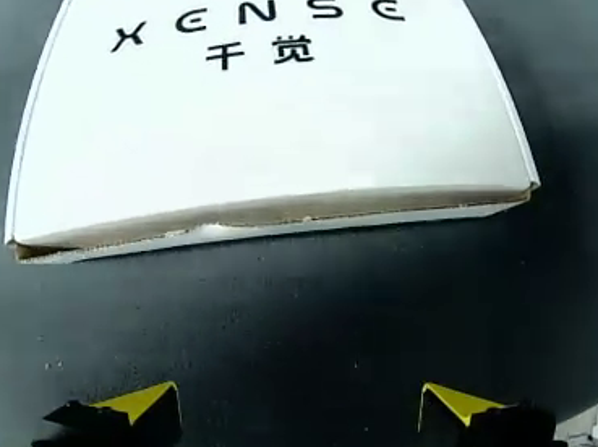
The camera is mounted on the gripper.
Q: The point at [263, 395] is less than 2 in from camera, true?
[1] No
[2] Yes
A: [1] No
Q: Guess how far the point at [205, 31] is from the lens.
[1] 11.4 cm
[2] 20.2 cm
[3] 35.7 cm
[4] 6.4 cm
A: [1] 11.4 cm
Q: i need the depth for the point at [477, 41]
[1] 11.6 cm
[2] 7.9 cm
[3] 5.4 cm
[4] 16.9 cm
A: [1] 11.6 cm
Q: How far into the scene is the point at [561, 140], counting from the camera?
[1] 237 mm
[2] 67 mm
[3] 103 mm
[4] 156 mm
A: [4] 156 mm
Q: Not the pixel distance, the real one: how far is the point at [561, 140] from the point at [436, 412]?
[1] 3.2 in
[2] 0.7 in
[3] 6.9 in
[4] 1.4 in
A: [3] 6.9 in
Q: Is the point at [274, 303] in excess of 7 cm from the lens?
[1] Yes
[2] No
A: [1] Yes
